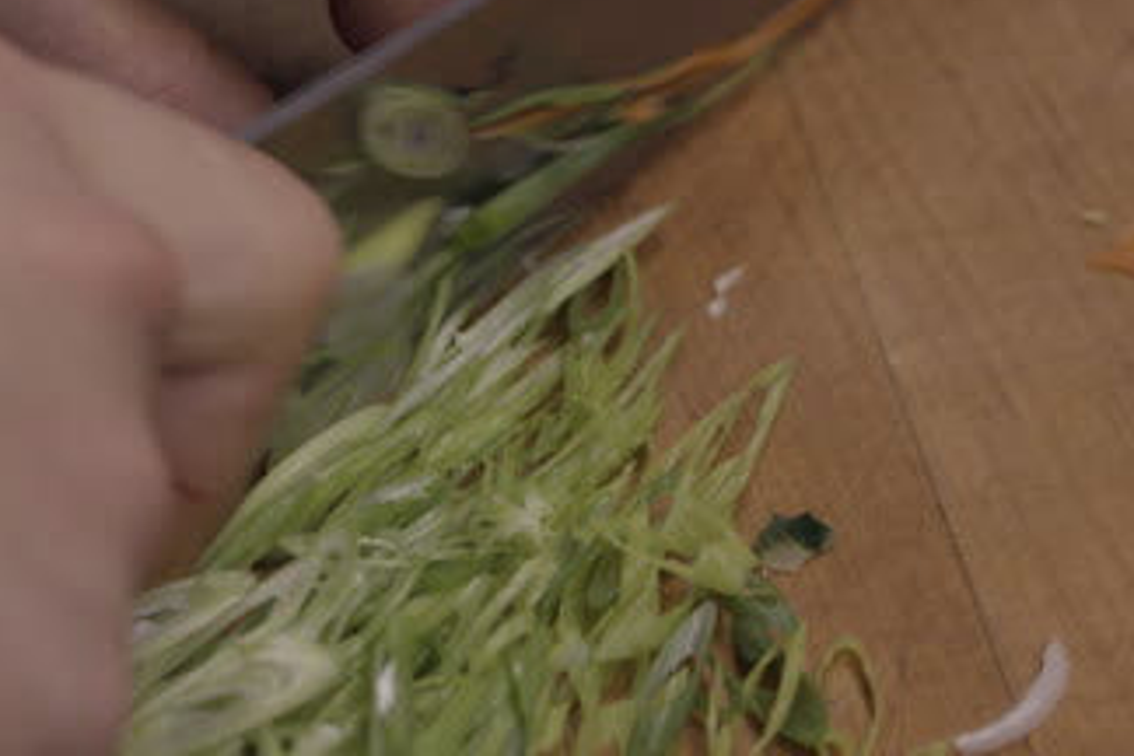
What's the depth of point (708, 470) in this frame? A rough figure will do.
13 inches
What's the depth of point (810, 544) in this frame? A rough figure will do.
13 inches
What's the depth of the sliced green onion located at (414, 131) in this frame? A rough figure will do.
13 inches
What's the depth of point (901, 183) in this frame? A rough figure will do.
15 inches
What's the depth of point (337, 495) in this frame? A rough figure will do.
13 inches
